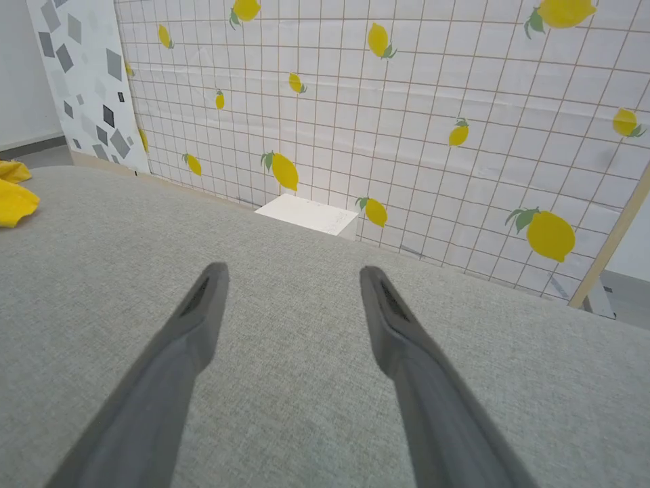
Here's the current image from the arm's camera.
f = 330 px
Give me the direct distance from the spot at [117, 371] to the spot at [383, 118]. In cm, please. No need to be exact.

66 centimetres

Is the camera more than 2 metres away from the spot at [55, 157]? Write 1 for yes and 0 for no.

0

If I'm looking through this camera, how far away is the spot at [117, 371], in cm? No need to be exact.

15 centimetres

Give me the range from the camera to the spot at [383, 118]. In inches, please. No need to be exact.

27 inches

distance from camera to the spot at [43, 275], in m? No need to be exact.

0.20 metres

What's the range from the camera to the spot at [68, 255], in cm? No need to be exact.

22 centimetres

